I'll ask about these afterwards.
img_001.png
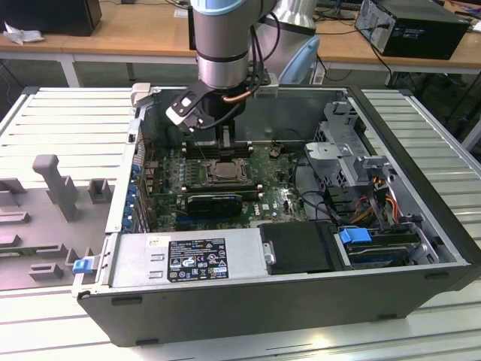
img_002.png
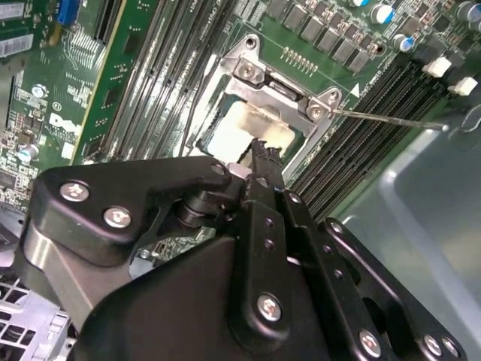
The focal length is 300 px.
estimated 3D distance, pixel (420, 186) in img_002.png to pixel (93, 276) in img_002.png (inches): 7
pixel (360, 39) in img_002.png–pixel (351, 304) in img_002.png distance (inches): 5
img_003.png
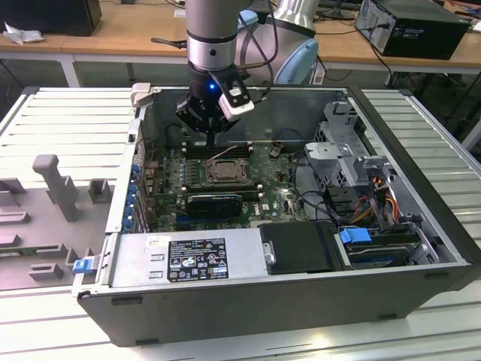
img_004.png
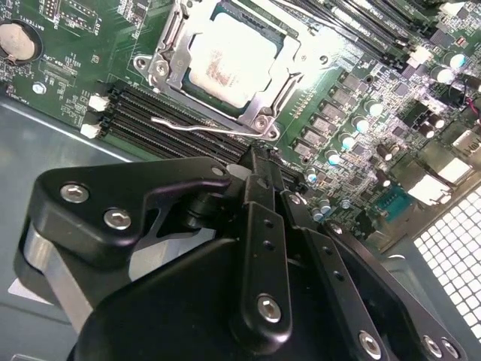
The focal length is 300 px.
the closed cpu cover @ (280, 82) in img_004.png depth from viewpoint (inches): 7
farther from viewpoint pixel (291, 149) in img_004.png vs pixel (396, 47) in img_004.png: pixel (291, 149) in img_004.png
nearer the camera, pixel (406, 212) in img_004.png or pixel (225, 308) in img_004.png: pixel (225, 308) in img_004.png
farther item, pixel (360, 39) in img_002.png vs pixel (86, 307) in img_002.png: pixel (360, 39) in img_002.png
